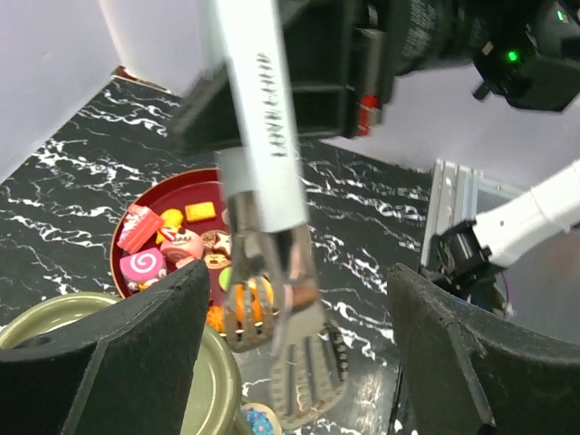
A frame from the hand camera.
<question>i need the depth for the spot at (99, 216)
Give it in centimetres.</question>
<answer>64.9 cm</answer>
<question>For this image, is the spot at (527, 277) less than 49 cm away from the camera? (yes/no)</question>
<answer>no</answer>
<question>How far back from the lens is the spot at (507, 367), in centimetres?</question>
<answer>6.1 cm</answer>
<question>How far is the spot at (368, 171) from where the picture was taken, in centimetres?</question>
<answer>76.4 cm</answer>
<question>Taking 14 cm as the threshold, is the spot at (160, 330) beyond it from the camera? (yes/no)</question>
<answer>no</answer>
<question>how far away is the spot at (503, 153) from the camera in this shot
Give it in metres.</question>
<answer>0.735 m</answer>
